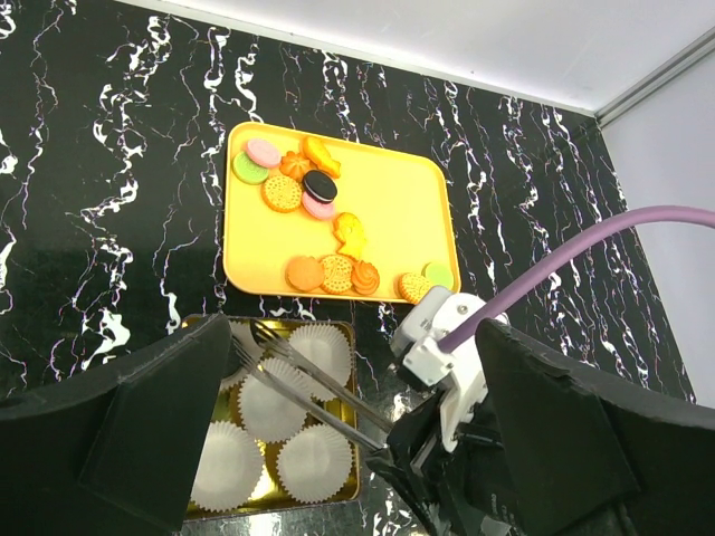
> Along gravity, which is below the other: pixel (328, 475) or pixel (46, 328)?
Pixel (46, 328)
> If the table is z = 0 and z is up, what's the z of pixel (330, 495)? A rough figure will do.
33 mm
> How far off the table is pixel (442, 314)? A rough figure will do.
279 mm
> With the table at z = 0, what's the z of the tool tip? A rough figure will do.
327 mm
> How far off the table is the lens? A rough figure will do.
461 mm
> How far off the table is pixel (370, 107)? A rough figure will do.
0 mm
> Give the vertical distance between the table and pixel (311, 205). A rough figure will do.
20 mm
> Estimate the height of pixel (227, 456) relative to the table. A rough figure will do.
34 mm
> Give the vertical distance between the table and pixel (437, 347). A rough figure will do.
294 mm
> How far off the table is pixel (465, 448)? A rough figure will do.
248 mm
